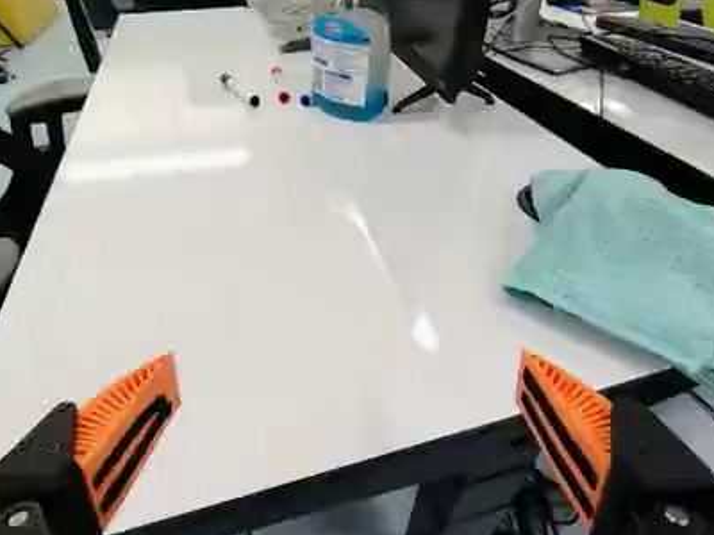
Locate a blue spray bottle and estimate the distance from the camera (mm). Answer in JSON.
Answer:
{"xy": [350, 50], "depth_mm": 527}

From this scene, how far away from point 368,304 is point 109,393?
0.205m

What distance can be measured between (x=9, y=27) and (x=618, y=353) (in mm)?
4569

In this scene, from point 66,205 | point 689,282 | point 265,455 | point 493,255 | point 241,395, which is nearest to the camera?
point 265,455

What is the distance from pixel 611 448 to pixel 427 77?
54.7cm

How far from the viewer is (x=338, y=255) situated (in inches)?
14.54

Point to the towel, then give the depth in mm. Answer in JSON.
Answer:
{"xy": [672, 273], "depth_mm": 307}

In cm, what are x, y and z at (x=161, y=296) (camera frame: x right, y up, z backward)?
(-15.1, -2.3, -32.4)

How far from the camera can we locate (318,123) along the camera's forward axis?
57.6cm

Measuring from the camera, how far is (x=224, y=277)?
344 millimetres

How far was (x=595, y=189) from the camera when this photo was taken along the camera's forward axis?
0.338 metres

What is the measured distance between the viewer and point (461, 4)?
470 mm

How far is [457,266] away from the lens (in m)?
0.363

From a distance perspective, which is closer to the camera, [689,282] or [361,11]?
[689,282]

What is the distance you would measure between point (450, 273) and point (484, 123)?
319 millimetres

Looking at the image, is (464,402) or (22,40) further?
(22,40)

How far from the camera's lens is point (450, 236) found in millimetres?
396

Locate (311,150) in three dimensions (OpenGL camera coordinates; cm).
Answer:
(-5.5, 14.1, -51.7)

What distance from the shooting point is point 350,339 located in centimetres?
29.9
